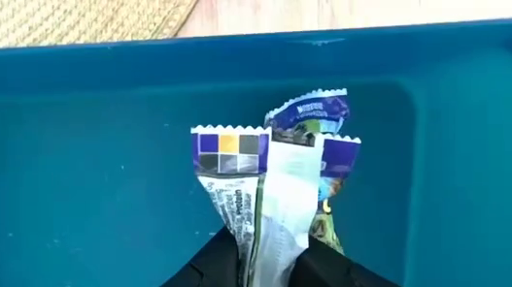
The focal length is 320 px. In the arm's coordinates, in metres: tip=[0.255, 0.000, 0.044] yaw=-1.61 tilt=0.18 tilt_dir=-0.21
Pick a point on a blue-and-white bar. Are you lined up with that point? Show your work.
Blue-and-white bar: at (278, 208)
Where the gripper would land: (256, 232)
Gap right in the image ≈ 0.003 m
Gap up in the image ≈ 0.015 m
Image right, in the arm's axes = (cos(yaw), sin(yaw)) = (cos(-1.61), sin(-1.61)) = (-0.039, -0.999)
Image up, in the arm's axes = (-sin(yaw), cos(yaw)) = (0.999, -0.039)
Move = gap right * image right + gap up * image up = 0.003 * (-0.039, -0.999) + 0.015 * (0.999, -0.039) = (0.015, -0.004) m
Goal = tip + move = (0.255, 0.000) + (0.015, -0.004) = (0.270, -0.004) m
Distance to move = sqrt(0.015^2 + (-0.004)^2) = 0.016 m
Lined up (within 0.02 m)? 0.016 < 0.02, so yes
